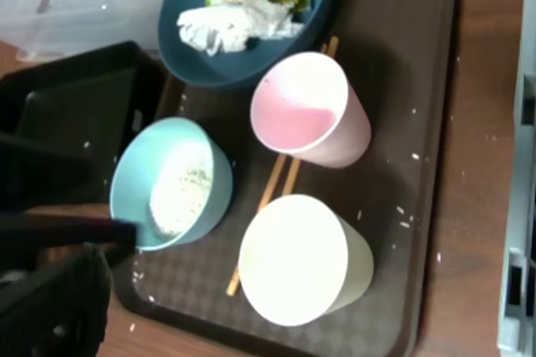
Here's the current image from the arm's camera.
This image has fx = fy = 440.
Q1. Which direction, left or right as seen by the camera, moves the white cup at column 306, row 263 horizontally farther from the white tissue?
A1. right

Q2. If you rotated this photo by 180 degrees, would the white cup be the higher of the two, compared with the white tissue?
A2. yes

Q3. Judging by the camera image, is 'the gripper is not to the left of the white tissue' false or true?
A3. true

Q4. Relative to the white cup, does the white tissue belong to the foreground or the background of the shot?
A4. the background

